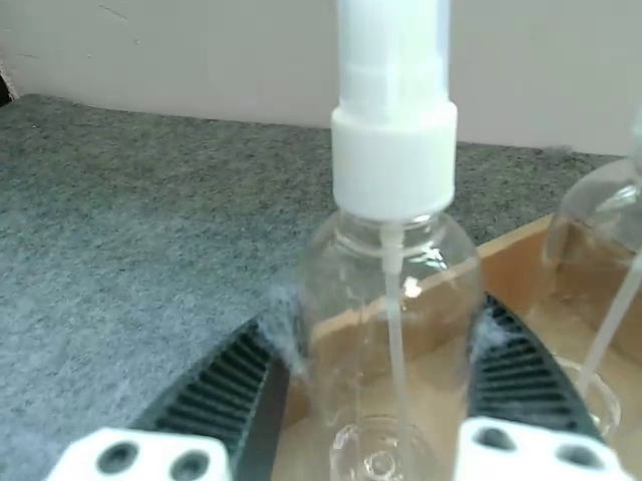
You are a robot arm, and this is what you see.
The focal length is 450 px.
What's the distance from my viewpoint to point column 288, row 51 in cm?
Roughly 29.8 centimetres
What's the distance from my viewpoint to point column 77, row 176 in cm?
Roughly 30.1 centimetres
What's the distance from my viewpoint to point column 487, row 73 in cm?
Roughly 26.7 centimetres
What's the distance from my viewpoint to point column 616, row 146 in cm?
Roughly 26.8 centimetres
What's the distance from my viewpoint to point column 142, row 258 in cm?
Roughly 23.6 centimetres
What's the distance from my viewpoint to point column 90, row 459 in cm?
Roughly 7.3 centimetres
